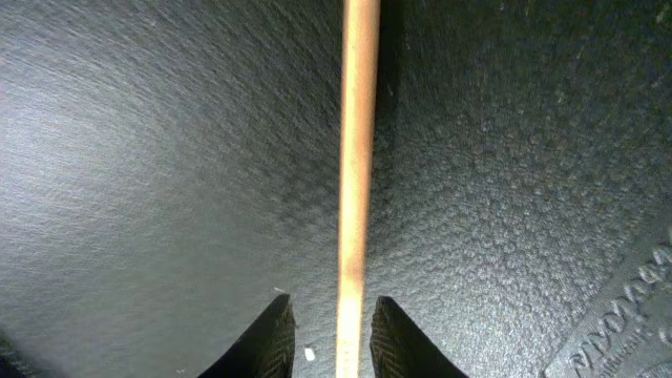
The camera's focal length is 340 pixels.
Estimate how far from the lens the point at (107, 45) is. Answer in inches.
3.9 inches

How far back from the lens is the point at (22, 28)? Answer in inches.
3.9 inches

Which is nearest the camera out of the point at (362, 108) and the point at (480, 319)?
The point at (362, 108)

Depth of the point at (70, 191) from the viewer? Answer in inches.
4.6 inches

How far would I have to move to get from the point at (107, 45) to the point at (22, 28) in a straight line? Answer in inches.
1.0 inches

If I'm looking through this camera, how far away is the point at (599, 281)? Answer in inches.
4.1 inches

From this vantage point, how far off is the point at (442, 238)? Answer in inches.
4.2 inches

